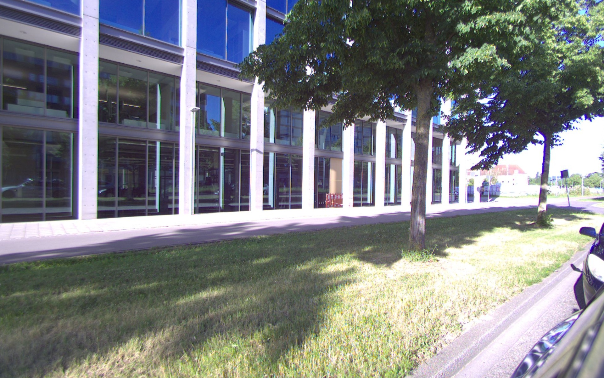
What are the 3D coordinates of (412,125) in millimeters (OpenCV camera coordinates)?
(9581, -4810, 26215)

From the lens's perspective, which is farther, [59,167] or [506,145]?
[506,145]

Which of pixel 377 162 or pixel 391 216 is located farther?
pixel 377 162

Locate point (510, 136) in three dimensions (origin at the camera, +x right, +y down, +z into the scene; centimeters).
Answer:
(927, -204, 1366)

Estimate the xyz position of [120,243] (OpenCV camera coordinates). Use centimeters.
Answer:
(-433, 136, 763)

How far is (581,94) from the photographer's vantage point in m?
10.7

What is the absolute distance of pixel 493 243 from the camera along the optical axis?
7958 millimetres

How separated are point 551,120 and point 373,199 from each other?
16730 mm

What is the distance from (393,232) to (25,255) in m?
9.22

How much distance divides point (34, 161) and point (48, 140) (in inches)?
36.2

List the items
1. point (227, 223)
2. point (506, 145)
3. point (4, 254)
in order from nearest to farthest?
point (4, 254) < point (227, 223) < point (506, 145)

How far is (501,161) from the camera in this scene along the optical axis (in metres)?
14.3

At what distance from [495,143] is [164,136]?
15.0m

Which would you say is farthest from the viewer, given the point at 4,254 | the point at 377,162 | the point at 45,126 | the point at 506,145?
the point at 377,162

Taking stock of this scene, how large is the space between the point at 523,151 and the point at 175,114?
56.8 feet

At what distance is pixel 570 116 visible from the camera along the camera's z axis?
12.0 meters

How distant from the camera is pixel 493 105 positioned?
45.5ft

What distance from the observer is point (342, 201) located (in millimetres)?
23301

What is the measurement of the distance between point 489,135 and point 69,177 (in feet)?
58.6

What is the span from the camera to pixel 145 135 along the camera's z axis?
14529 millimetres

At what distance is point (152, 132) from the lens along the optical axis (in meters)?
14.7

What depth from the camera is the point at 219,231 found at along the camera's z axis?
9.69 meters

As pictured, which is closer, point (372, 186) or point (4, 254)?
point (4, 254)
